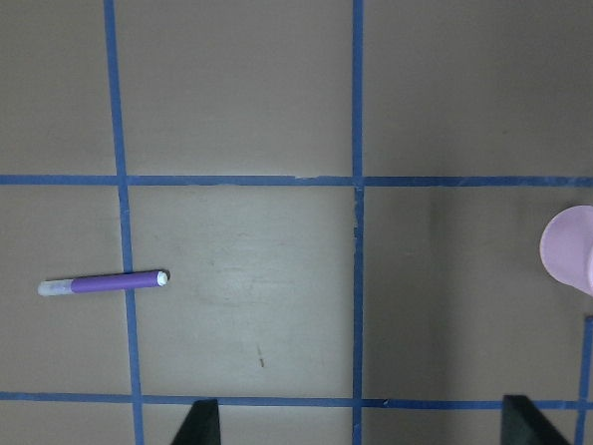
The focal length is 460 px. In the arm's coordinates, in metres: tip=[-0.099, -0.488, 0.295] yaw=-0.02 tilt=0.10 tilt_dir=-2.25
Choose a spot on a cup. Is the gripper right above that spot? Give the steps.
Cup: at (590, 241)
Spot straight below the gripper: (352, 243)
Error right in the image ≈ 0.194 m
Error up in the image ≈ 0.016 m
Image right, in the arm's axes = (cos(yaw), sin(yaw)) = (cos(-0.02), sin(-0.02)) = (1.000, -0.020)
Image up, in the arm's axes = (-sin(yaw), cos(yaw)) = (0.020, 1.000)
Move = error right * image right + error up * image up = 0.194 * (1.000, -0.020) + 0.016 * (0.020, 1.000) = (0.194, 0.012) m
Goal = tip + move = (-0.099, -0.488) + (0.194, 0.012) = (0.095, -0.476) m
Length of the move = sqrt(0.194^2 + 0.012^2) = 0.194 m
Lined up (within 0.02 m)? 0.194 >= 0.02, so no
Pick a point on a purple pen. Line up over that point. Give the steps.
Purple pen: at (151, 278)
Spot straight below the gripper: (352, 243)
Error right in the image ≈ -0.200 m
Error up in the image ≈ -0.034 m
Image right, in the arm's axes = (cos(yaw), sin(yaw)) = (cos(-0.02), sin(-0.02)) = (1.000, -0.020)
Image up, in the arm's axes = (-sin(yaw), cos(yaw)) = (0.020, 1.000)
Move = error right * image right + error up * image up = -0.200 * (1.000, -0.020) + (-0.034) * (0.020, 1.000) = (-0.201, -0.030) m
Goal = tip + move = (-0.099, -0.488) + (-0.201, -0.030) = (-0.300, -0.518) m
Length of the move = sqrt((-0.201)^2 + (-0.030)^2) = 0.203 m
Already lined up (within 0.02 m)? 0.203 >= 0.02, so no
